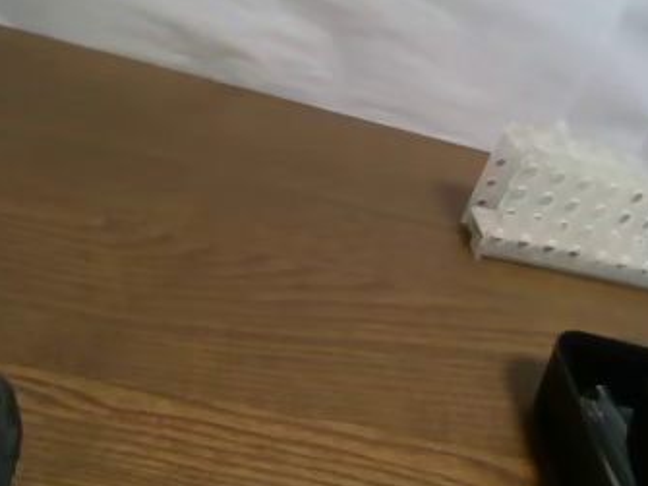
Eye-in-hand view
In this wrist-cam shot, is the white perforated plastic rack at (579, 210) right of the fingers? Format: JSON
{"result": true}

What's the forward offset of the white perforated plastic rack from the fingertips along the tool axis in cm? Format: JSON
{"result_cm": 35.3}

